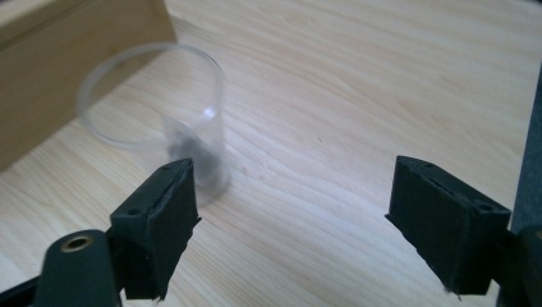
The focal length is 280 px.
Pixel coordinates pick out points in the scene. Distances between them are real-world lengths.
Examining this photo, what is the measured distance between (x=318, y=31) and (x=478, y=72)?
0.548 ft

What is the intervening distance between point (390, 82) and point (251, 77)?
0.444 feet

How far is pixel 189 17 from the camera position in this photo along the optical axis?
33.1 cm

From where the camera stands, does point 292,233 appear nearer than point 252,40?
Yes

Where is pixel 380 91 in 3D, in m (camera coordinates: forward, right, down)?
(0.261, 0.103, -0.058)

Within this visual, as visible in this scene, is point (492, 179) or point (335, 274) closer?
point (335, 274)

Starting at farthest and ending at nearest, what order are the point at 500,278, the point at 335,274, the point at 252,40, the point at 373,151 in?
the point at 252,40 > the point at 373,151 > the point at 335,274 > the point at 500,278

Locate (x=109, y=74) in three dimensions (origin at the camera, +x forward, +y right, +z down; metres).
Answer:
(0.148, -0.087, -0.042)

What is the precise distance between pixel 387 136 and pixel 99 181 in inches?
9.26

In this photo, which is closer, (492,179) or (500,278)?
(500,278)

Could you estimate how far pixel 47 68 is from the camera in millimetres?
212

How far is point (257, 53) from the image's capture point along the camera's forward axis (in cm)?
29.4

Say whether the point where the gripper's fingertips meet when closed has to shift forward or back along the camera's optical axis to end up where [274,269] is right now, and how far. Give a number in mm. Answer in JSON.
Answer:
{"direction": "forward", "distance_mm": 67}

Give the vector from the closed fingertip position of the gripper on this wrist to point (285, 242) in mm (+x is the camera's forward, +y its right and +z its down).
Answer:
(76, 1, 54)

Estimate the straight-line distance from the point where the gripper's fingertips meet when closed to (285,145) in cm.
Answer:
11.9

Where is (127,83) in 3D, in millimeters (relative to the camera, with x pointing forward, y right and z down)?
(171, -89, -43)

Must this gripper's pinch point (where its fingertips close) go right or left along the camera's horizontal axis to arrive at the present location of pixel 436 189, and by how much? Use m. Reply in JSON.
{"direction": "right", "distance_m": 0.035}

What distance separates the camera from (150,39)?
27.6cm

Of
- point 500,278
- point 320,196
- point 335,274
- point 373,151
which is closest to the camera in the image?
point 500,278

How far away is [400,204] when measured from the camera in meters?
0.09

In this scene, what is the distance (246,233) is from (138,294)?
0.13m

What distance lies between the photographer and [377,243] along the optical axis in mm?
187

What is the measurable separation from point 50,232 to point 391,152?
260 mm

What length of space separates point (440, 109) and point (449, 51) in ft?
0.29

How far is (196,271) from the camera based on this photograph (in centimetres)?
17.9

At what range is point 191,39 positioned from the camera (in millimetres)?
308

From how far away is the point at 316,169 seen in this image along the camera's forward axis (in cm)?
21.8
